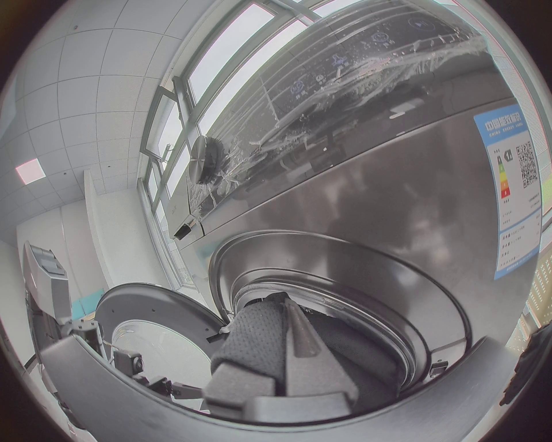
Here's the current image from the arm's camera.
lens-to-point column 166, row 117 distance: 161.9 centimeters
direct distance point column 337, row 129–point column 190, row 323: 40.1 centimeters
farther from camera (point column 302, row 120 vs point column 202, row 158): Point column 202, row 158
